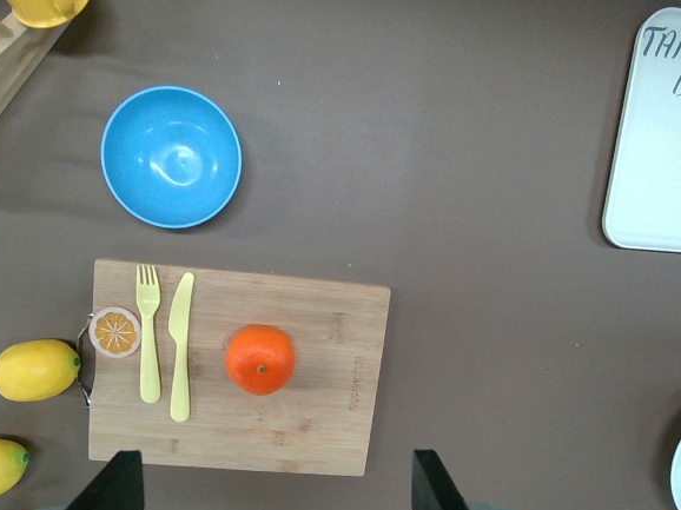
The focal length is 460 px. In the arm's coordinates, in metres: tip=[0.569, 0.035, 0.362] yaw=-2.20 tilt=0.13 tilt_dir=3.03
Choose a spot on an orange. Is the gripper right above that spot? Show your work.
Orange: at (260, 358)
Spot straight below the gripper: (277, 280)
Gap right in the image ≈ -0.020 m
Gap up in the image ≈ -0.071 m
Image right, in the arm's axes = (cos(yaw), sin(yaw)) = (cos(-2.20), sin(-2.20)) = (-0.589, -0.808)
Image up, in the arm's axes = (-sin(yaw), cos(yaw)) = (0.808, -0.589)
Move = gap right × image right + gap up × image up = -0.020 × (-0.589, -0.808) + (-0.071) × (0.808, -0.589) = (-0.046, 0.058) m
New position = tip + move = (0.569, 0.035) + (-0.046, 0.058) = (0.523, 0.093) m
Length of the move = √((-0.046)² + 0.058²) = 0.074 m
Lined up (within 0.02 m)? 0.074 ≥ 0.02, so no
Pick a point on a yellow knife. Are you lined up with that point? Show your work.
Yellow knife: at (182, 300)
Spot straight below the gripper: (277, 280)
Gap right in the image ≈ -0.107 m
Gap up in the image ≈ -0.019 m
Image right, in the arm's axes = (cos(yaw), sin(yaw)) = (cos(-2.20), sin(-2.20)) = (-0.589, -0.808)
Image up, in the arm's axes = (-sin(yaw), cos(yaw)) = (0.808, -0.589)
Move = gap right × image right + gap up × image up = -0.107 × (-0.589, -0.808) + (-0.019) × (0.808, -0.589) = (0.048, 0.098) m
New position = tip + move = (0.569, 0.035) + (0.048, 0.098) = (0.617, 0.133) m
Length of the move = √(0.048² + 0.098²) = 0.109 m
Lined up (within 0.02 m)? 0.109 ≥ 0.02, so no
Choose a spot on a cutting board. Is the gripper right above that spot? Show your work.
Cutting board: at (310, 426)
Spot straight below the gripper: (277, 280)
Gap right in the image ≈ 0.033 m
Gap up in the image ≈ -0.179 m
Image right, in the arm's axes = (cos(yaw), sin(yaw)) = (cos(-2.20), sin(-2.20)) = (-0.589, -0.808)
Image up, in the arm's axes = (-sin(yaw), cos(yaw)) = (0.808, -0.589)
Move = gap right × image right + gap up × image up = 0.033 × (-0.589, -0.808) + (-0.179) × (0.808, -0.589) = (-0.164, 0.079) m
New position = tip + move = (0.569, 0.035) + (-0.164, 0.079) = (0.405, 0.114) m
Length of the move = √((-0.164)² + 0.079²) = 0.182 m
Lined up (within 0.02 m)? 0.182 ≥ 0.02, so no
